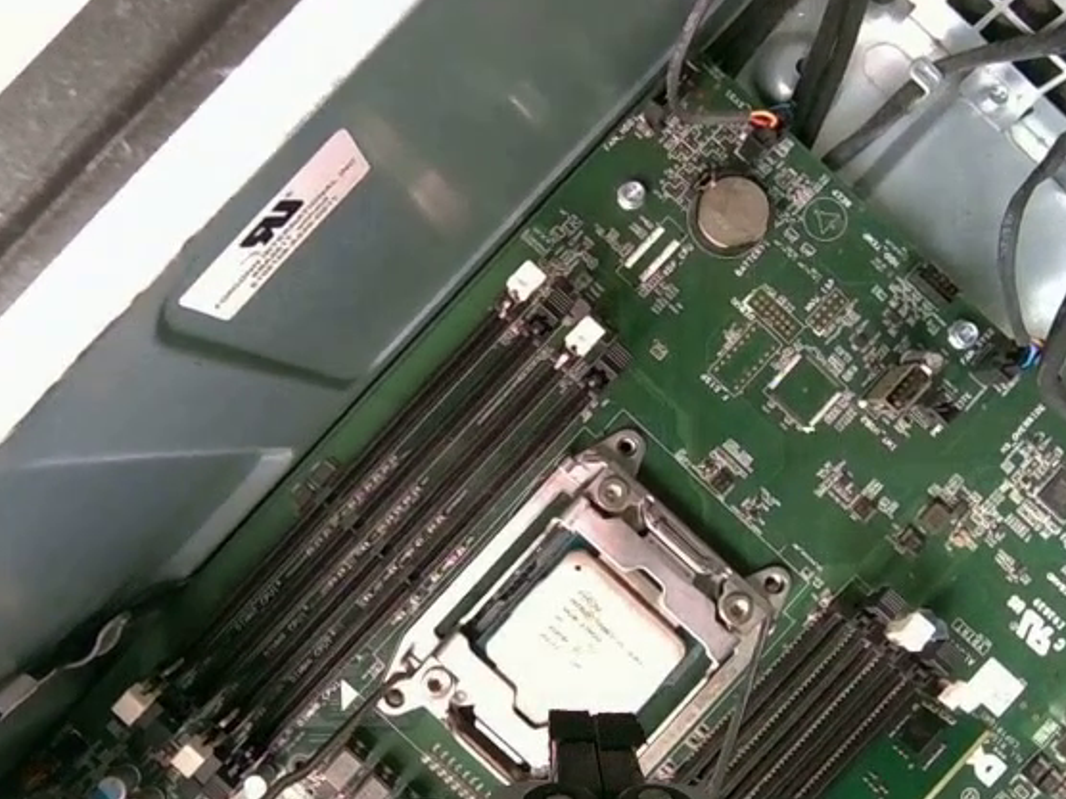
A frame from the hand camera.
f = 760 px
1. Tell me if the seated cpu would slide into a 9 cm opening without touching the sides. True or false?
True.
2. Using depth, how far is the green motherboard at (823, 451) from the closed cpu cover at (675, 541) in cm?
4.9 cm.
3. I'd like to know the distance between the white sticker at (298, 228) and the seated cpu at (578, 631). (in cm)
13.5 cm.
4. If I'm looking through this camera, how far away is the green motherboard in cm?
21.1 cm.
